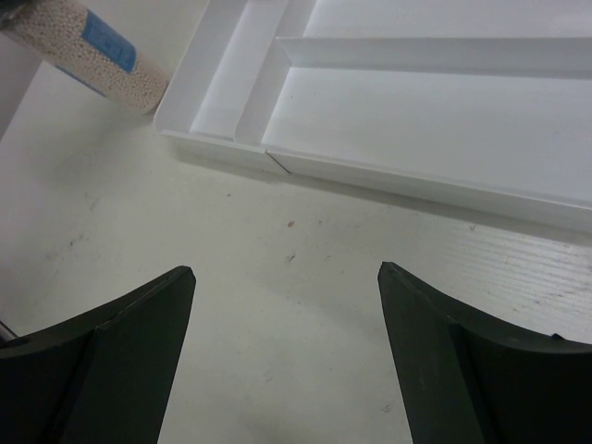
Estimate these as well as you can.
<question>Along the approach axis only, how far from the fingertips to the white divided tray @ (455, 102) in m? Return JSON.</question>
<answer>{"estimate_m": 0.149}</answer>
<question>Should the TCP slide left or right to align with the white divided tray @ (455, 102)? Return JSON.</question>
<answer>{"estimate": "right"}</answer>
